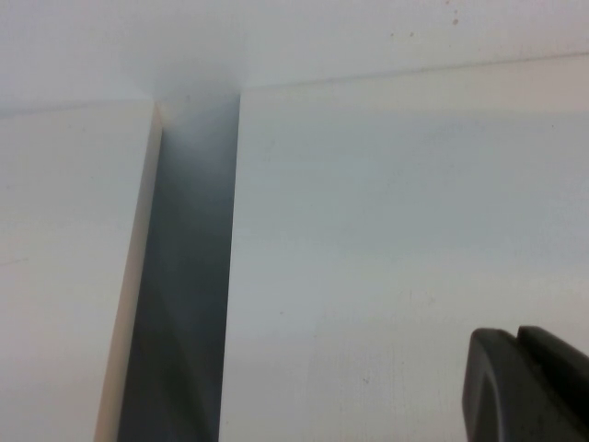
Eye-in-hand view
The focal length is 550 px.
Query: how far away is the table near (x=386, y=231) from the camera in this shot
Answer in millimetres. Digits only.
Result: 390
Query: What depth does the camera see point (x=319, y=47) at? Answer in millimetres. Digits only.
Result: 569
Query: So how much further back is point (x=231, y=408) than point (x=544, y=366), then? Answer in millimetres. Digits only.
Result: 197
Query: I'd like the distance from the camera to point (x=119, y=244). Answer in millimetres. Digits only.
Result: 413
